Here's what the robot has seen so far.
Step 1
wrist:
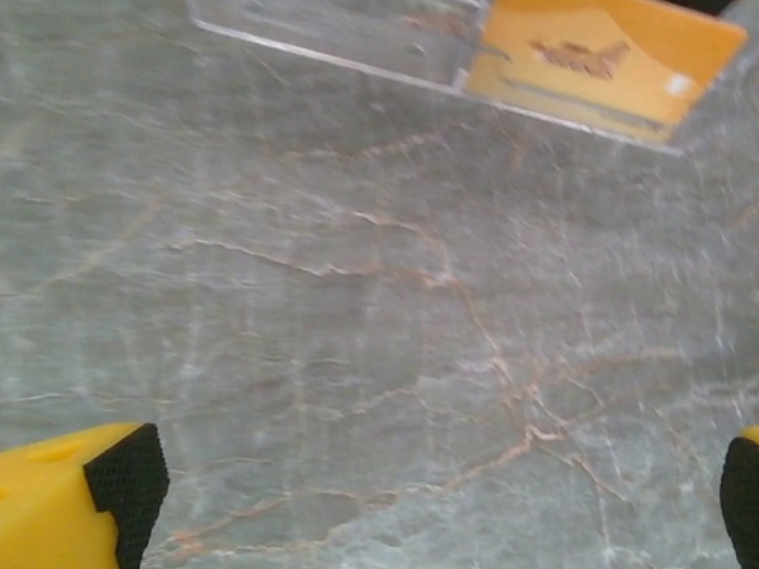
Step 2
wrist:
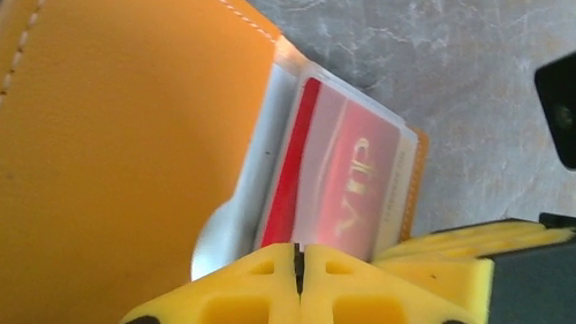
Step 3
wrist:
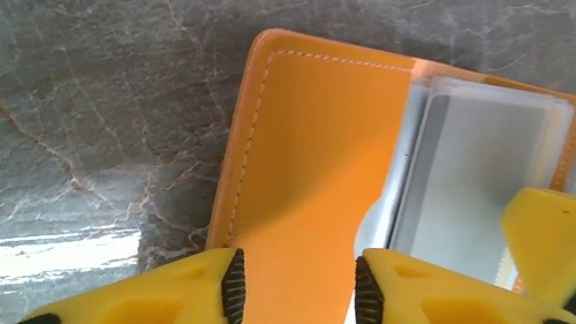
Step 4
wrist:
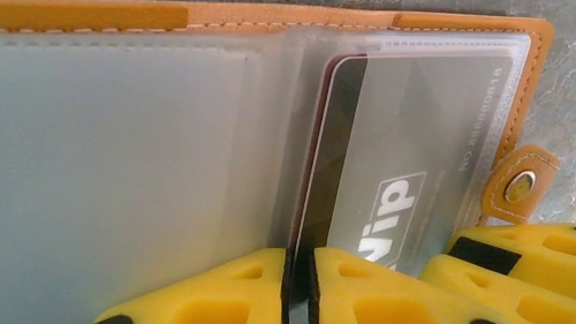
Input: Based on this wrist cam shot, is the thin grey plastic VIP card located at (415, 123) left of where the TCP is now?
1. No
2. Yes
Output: 1
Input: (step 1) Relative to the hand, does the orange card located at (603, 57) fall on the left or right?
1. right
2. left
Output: 1
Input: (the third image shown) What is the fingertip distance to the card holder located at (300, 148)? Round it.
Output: 3 centimeters
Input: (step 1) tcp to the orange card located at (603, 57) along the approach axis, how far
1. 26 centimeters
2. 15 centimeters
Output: 2
